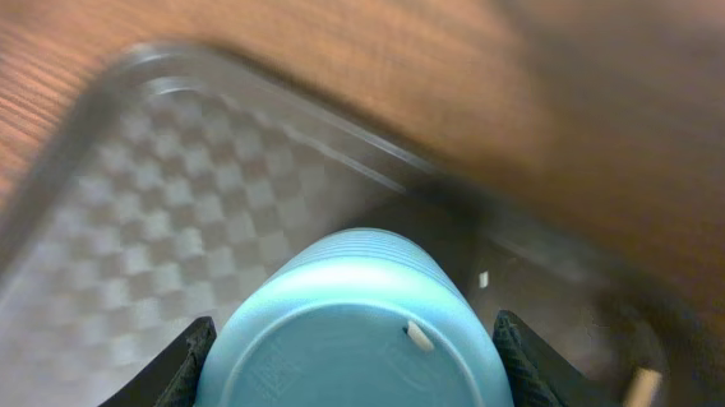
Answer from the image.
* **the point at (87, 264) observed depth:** 18.9 cm
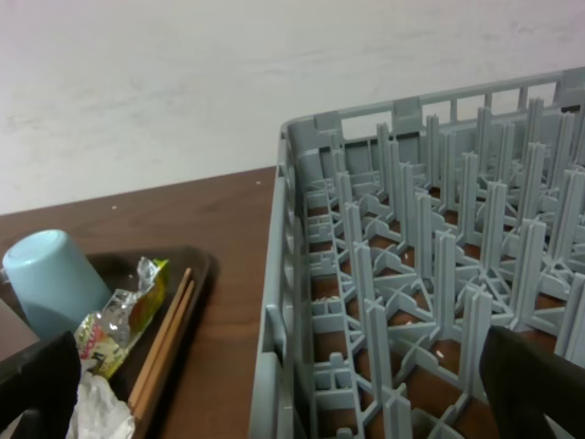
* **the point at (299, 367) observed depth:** 22.8 cm
